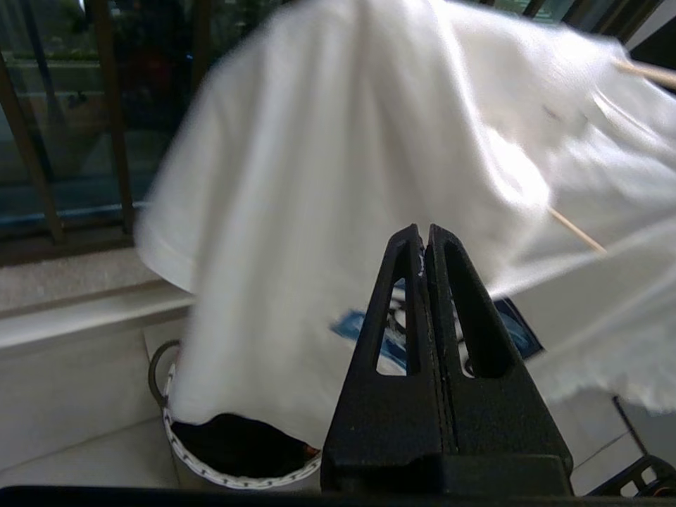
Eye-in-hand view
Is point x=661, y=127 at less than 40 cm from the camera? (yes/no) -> yes
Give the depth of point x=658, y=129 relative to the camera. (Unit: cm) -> 21.3 cm
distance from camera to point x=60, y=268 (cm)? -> 107.0 cm
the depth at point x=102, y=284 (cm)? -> 108.4 cm
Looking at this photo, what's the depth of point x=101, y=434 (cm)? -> 114.1 cm
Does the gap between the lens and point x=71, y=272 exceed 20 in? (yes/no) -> yes
